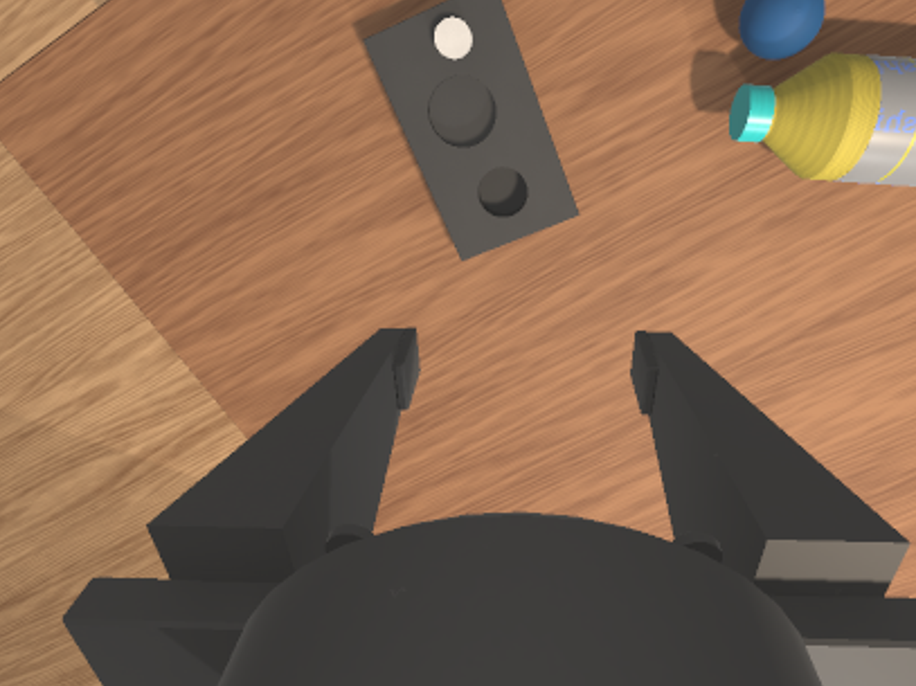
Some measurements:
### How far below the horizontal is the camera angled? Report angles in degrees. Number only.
66

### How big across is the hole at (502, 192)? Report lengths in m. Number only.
0.031

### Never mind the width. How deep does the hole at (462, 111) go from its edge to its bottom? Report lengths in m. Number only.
0.006

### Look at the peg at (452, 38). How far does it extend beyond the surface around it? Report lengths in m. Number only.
0.006

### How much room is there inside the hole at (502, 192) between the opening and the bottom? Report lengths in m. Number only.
0.014

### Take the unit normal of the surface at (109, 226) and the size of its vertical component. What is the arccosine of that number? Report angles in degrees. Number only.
0

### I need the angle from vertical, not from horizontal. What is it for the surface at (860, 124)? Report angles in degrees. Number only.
86

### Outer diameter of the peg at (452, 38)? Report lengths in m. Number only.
0.021

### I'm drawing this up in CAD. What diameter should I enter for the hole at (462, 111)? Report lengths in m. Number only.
0.040

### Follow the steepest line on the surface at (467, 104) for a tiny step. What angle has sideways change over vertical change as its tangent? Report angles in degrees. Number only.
90

